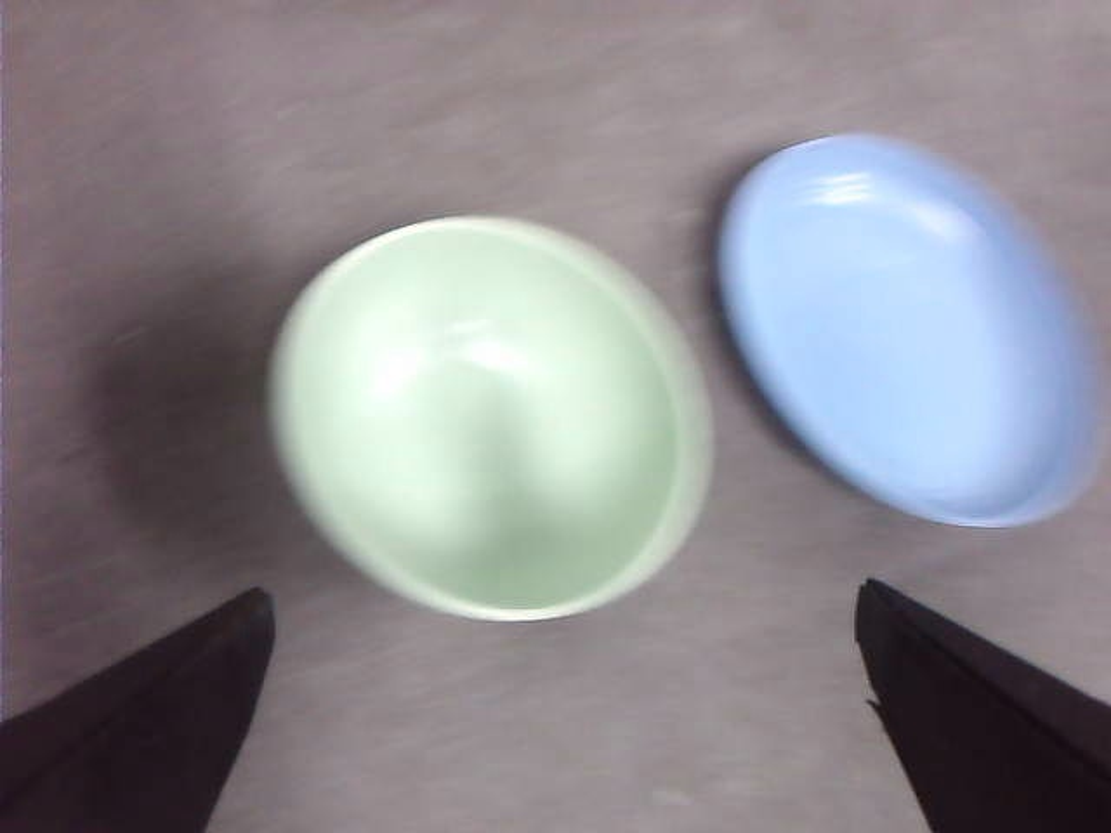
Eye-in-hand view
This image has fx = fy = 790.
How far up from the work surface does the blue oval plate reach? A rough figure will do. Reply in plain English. The blue oval plate stands 25mm high.
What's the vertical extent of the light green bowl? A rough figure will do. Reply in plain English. In this pose, the height of the light green bowl is 52mm.
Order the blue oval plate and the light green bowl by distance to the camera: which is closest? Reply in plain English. Looking at the blue oval plate and the light green bowl, what sits nearer the lens is the light green bowl.
